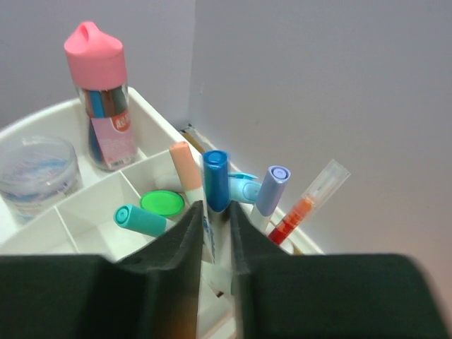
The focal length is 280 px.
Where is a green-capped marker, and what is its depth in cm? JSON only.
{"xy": [162, 203], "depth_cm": 18.9}
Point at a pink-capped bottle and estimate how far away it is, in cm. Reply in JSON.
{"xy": [99, 106], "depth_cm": 22.9}
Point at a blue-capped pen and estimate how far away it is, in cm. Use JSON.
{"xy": [215, 176], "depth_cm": 12.7}
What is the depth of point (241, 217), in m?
0.12
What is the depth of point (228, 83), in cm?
54.7
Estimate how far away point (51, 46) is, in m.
0.43
